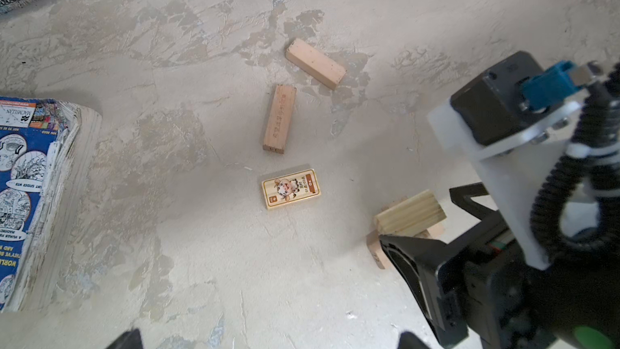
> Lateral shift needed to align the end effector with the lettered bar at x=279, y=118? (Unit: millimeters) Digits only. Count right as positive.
+15
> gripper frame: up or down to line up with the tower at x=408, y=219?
down
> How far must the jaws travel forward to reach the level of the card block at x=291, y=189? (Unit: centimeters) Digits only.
18.8
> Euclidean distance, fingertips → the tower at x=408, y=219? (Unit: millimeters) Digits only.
206
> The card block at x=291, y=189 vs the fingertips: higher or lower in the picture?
higher
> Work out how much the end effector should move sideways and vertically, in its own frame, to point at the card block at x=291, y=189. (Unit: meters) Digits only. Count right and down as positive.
(+0.026, +0.066)
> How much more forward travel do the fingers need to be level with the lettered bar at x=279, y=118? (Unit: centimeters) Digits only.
24.0
